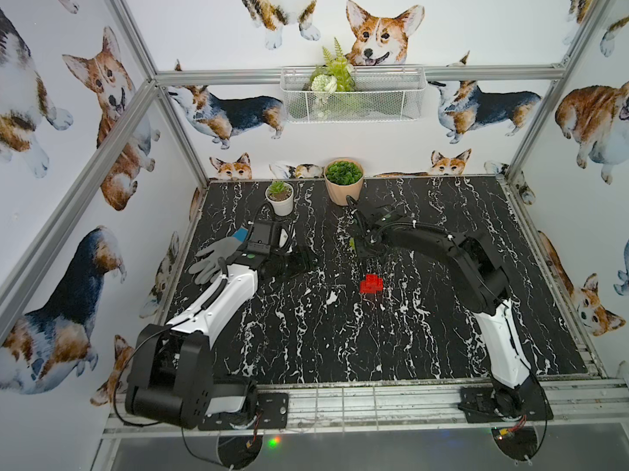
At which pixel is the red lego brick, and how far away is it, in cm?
(372, 284), 91.2 cm
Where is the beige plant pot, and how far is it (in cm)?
(343, 177), 109.2 cm
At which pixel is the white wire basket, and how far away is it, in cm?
(312, 94), 86.0 cm
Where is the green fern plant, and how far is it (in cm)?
(335, 74), 84.2 cm
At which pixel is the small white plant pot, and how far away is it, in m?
(281, 193), 1.092 m
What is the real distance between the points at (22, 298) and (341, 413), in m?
0.65
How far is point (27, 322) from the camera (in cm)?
55.7
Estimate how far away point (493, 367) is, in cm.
66.8
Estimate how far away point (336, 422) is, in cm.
74.4
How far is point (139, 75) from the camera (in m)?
0.90
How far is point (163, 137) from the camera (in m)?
0.99
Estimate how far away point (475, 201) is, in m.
1.17
